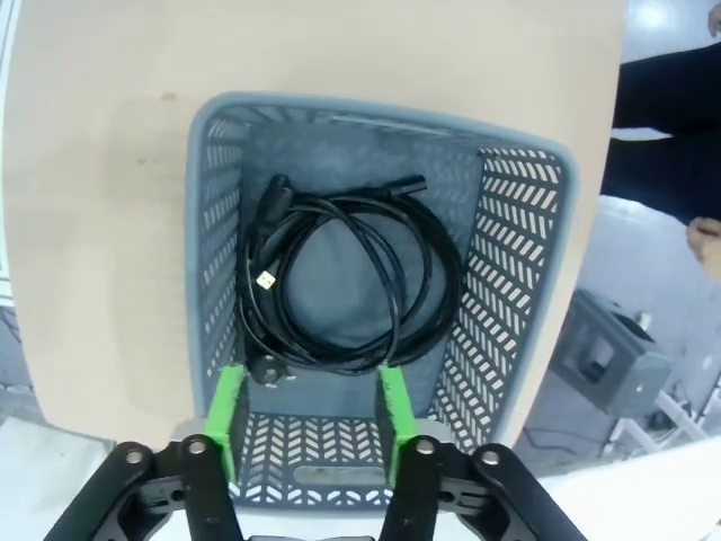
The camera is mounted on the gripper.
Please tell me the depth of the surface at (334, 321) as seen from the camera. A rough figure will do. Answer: 0.37 meters.
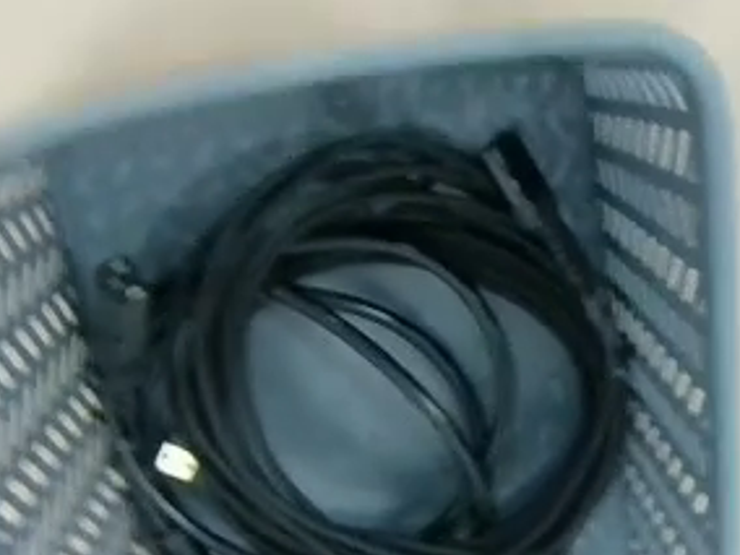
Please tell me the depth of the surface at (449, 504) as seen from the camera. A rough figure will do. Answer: 0.37 meters.
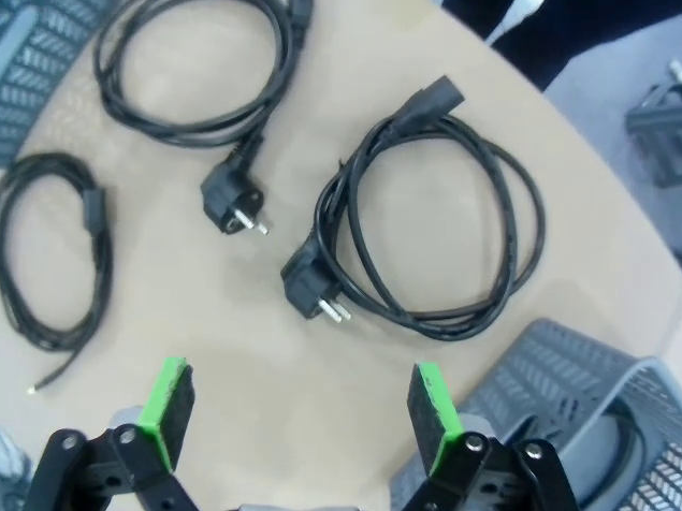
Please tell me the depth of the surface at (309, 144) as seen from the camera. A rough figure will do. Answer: 0.26 meters.
